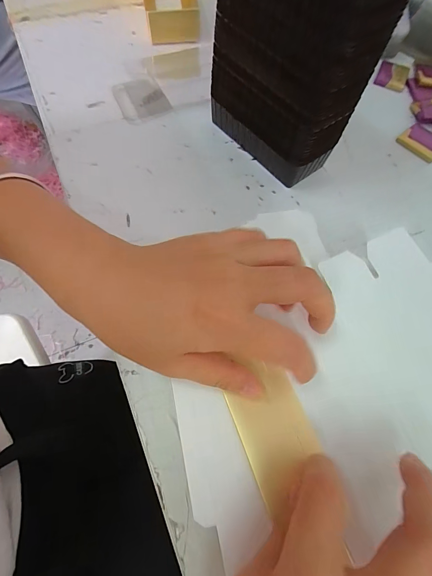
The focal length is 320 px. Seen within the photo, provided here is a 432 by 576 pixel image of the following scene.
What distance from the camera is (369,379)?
0.607ft

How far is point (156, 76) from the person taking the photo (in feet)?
1.10

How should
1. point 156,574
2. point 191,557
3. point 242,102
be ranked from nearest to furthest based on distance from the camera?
point 191,557 < point 242,102 < point 156,574

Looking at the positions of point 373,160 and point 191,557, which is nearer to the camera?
point 191,557

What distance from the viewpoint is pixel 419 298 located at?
0.19 m

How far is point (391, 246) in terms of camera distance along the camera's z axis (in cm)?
19.4

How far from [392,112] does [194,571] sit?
0.41 metres

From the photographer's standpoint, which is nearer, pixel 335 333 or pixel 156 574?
pixel 335 333

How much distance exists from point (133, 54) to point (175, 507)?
1.376 ft

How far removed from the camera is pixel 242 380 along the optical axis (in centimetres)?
17.1

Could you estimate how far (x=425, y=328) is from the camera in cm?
18.4

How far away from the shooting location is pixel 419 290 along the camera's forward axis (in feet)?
0.61

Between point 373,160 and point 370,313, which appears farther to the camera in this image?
point 373,160

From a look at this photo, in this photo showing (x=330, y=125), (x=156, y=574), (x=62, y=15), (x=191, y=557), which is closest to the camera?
(x=191, y=557)

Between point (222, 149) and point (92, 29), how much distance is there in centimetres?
22.9

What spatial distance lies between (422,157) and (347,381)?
246mm

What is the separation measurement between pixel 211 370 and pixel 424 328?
12.7cm

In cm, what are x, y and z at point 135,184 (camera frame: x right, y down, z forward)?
(-7.1, -9.2, 28.0)

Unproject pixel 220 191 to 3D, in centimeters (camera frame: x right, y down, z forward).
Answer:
(0.4, -8.6, 28.0)

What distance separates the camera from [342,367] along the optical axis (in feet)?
0.62

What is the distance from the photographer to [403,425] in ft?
0.57

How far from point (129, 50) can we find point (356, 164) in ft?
0.90

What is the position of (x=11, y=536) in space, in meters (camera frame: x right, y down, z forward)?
(-0.150, 0.183, 0.233)
